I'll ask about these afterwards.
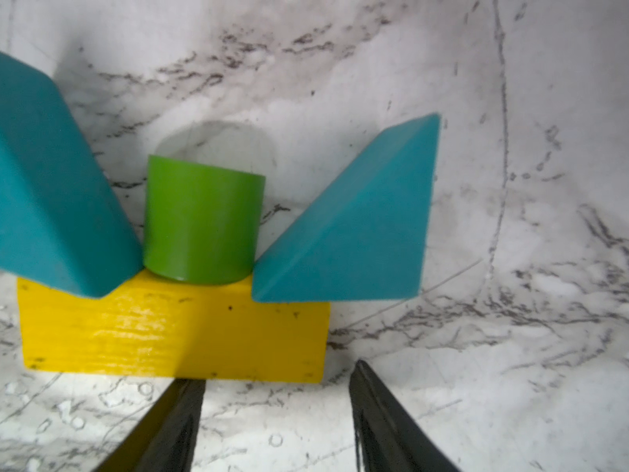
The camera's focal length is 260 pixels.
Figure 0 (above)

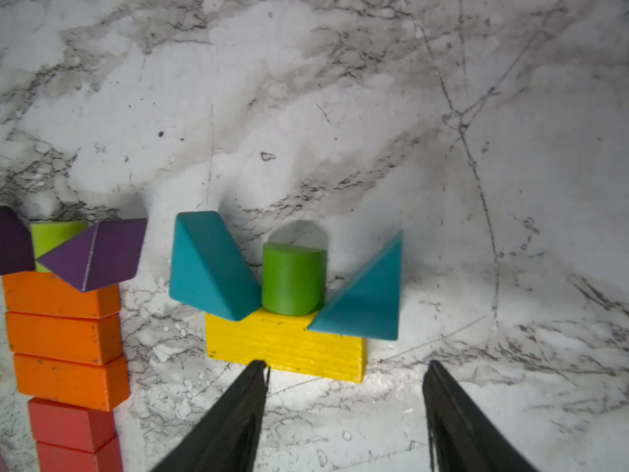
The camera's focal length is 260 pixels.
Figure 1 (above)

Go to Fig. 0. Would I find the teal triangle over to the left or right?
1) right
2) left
2)
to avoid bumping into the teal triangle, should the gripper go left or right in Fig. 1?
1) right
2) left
1)
